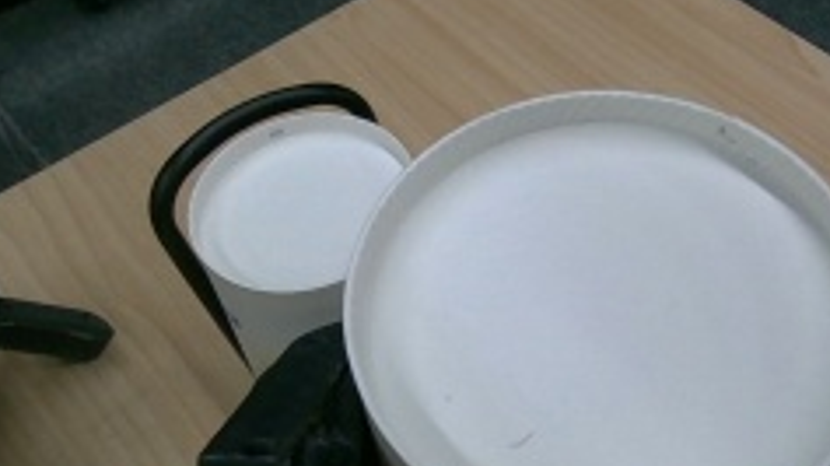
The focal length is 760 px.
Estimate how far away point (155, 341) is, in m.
0.320
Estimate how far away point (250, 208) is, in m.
0.174
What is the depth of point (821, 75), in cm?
38.7
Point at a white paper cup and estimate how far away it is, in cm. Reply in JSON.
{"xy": [292, 187], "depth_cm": 17.9}
